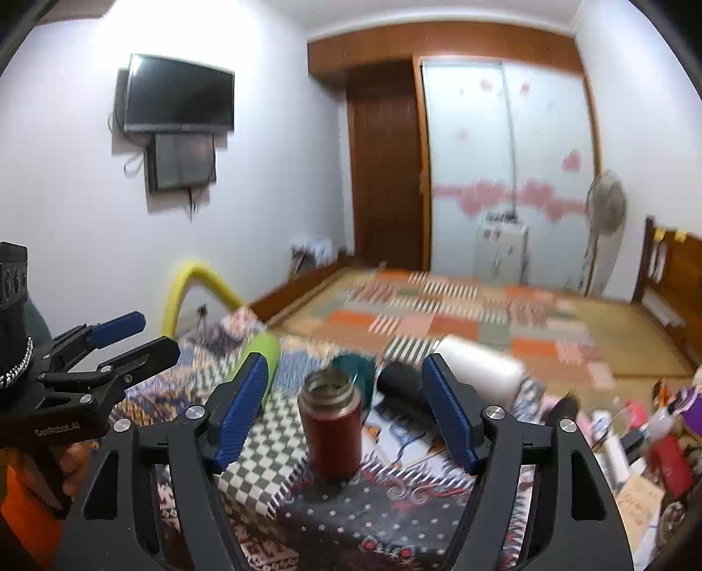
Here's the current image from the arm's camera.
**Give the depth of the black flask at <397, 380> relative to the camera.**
The camera is separated from the black flask at <397, 380> by 0.34m.

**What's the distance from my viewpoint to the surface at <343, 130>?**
In this image, the depth of the surface at <343, 130> is roughly 2.69m.

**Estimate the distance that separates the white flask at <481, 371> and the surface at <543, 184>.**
Straight-line distance, the white flask at <481, 371> to the surface at <543, 184>: 2.10m.

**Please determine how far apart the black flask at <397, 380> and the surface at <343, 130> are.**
Going straight from the black flask at <397, 380> to the surface at <343, 130> covers 3.05m.

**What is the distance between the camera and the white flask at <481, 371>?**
The distance from the camera to the white flask at <481, 371> is 0.31m.

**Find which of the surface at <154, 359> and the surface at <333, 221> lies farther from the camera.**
When the surface at <154, 359> and the surface at <333, 221> are compared by camera distance, the farther is the surface at <333, 221>.

